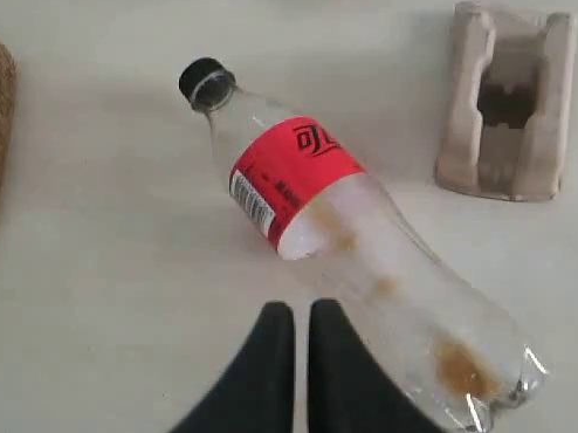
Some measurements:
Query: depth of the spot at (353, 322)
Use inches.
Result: Roughly 11.9 in.
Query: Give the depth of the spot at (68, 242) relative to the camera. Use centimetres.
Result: Around 38.0 cm.
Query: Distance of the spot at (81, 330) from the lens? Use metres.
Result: The spot at (81, 330) sits about 0.356 m away.
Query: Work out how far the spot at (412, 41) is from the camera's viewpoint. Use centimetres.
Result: 36.0 cm from the camera.
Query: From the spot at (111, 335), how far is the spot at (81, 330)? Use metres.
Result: About 0.021 m, straight-line.
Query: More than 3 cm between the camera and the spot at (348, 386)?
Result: yes
